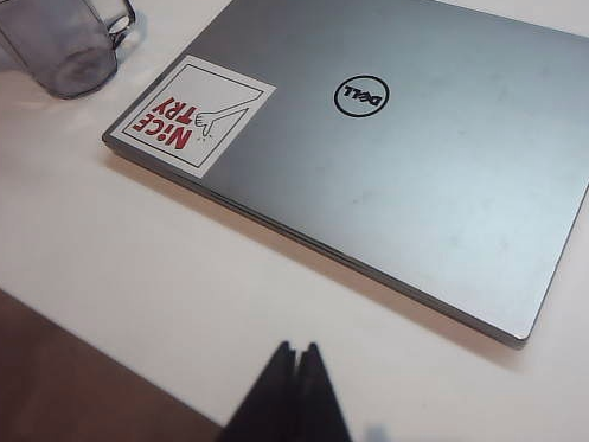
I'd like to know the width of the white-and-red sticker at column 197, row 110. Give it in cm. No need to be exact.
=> My estimate is 9 cm.
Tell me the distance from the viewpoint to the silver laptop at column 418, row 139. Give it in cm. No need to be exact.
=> I'd say 36 cm.
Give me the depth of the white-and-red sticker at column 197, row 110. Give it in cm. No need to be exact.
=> Approximately 40 cm.
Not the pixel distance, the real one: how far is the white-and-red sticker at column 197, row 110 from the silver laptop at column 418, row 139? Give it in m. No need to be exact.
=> About 0.17 m, straight-line.
